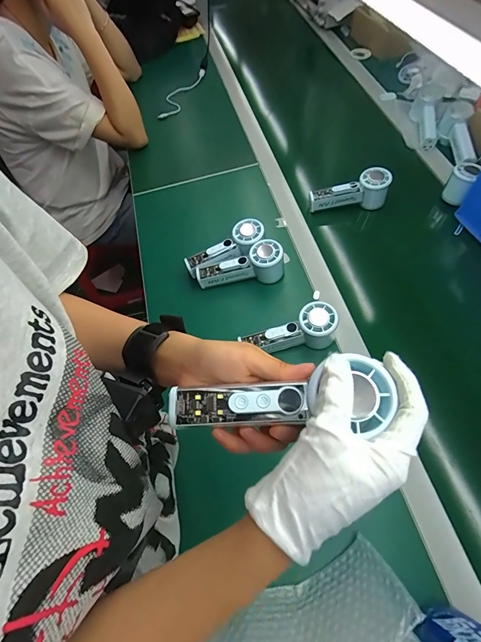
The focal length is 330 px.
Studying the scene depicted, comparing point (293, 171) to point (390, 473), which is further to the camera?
point (293, 171)

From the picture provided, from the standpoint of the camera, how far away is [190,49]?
1102 millimetres

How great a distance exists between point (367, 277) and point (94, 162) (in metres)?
0.804

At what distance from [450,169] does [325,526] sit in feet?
2.430

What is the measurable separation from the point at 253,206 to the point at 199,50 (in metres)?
0.683

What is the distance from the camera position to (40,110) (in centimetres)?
73.2

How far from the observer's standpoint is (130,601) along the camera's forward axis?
21.9cm

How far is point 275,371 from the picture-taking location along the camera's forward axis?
0.247m

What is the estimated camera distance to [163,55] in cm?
113.1

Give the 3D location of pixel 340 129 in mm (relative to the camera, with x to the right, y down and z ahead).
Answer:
(362, -691, 1199)

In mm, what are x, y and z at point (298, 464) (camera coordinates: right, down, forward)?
(33, 82, 188)

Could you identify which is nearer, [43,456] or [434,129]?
[43,456]

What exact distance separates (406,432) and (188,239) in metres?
0.904

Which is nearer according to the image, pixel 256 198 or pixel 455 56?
pixel 455 56

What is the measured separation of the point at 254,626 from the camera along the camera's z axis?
0.343 metres

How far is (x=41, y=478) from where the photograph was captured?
17.8 cm

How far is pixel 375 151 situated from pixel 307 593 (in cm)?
107.7

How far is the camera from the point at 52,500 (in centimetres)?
17.9

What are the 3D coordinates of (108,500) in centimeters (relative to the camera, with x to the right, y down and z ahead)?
(-8.6, 11.8, 21.7)

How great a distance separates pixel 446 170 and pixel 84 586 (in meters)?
0.845

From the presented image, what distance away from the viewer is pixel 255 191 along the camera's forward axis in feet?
2.604

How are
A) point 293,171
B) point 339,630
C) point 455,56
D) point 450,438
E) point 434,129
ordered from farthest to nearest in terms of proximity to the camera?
point 293,171, point 434,129, point 450,438, point 339,630, point 455,56

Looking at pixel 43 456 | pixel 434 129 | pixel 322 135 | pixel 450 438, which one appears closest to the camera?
pixel 43 456
